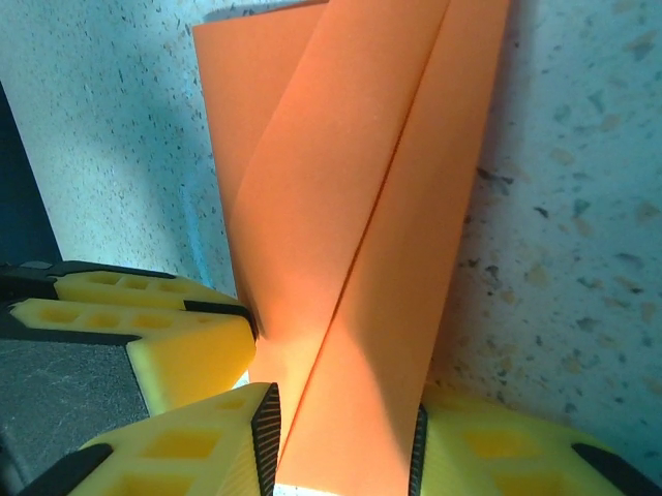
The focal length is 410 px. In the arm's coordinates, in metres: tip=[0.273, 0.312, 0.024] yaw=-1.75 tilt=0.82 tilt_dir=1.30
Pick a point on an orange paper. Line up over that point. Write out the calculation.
Orange paper: pixel (348, 103)
Spot straight below the gripper: (374, 378)
Error right in the picture ~ -0.008 m
Error up in the picture ~ 0.064 m
Picture right, in the arm's axes = (cos(yaw), sin(yaw)) = (cos(-1.75), sin(-1.75)) = (-0.178, -0.984)
Picture up, in the arm's axes = (-sin(yaw), cos(yaw)) = (0.984, -0.178)
Move = error right * picture right + error up * picture up = -0.008 * (-0.178, -0.984) + 0.064 * (0.984, -0.178) = (0.064, -0.004) m
Target = tip + move = (0.273, 0.312) + (0.064, -0.004) = (0.337, 0.308) m
Distance to move = sqrt(0.064**2 + (-0.004)**2) = 0.064 m
Lined up to begin with (within 0.02 m)? 0.064 >= 0.02, so no
